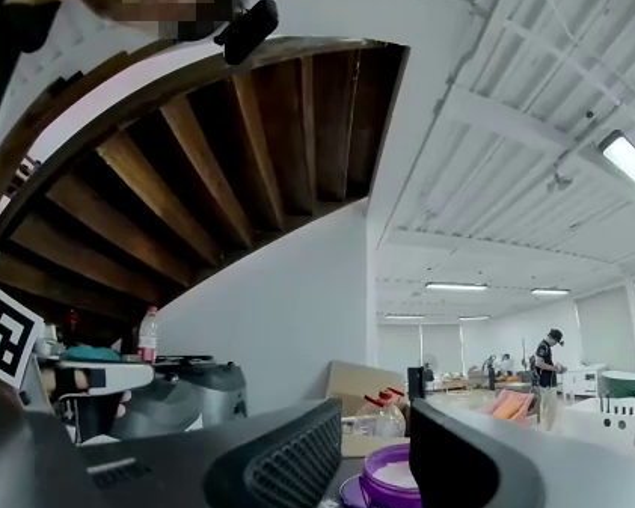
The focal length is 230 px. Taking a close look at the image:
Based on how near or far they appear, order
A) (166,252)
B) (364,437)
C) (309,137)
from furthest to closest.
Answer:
(166,252), (309,137), (364,437)

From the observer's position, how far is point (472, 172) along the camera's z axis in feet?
5.329

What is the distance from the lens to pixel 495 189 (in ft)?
5.646

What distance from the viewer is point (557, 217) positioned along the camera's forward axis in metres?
1.769

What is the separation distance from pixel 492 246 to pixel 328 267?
2.370m

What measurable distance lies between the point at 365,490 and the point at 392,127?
1.480 metres

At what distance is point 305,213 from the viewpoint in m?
1.858

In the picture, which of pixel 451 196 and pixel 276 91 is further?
pixel 451 196

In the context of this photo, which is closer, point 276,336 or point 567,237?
point 276,336

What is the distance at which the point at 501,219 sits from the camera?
2070mm

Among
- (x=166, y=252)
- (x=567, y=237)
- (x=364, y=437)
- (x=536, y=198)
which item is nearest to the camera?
(x=364, y=437)

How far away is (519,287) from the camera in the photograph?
3.519m

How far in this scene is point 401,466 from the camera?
0.917ft

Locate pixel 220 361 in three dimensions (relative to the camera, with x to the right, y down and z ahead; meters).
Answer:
(-0.716, 0.730, 1.520)

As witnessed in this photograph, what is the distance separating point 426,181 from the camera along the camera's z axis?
184.1 centimetres

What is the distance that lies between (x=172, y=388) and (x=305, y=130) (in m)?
1.217

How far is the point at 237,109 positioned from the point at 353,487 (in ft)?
4.393

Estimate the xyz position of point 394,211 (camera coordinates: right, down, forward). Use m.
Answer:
(0.652, -0.381, 1.914)

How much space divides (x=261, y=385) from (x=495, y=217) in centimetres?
277.1

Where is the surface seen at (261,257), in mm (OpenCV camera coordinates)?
(-428, 19, 1796)

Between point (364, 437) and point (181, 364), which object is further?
point (181, 364)

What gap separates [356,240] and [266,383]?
1310 mm

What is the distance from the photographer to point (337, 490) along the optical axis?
36.7cm
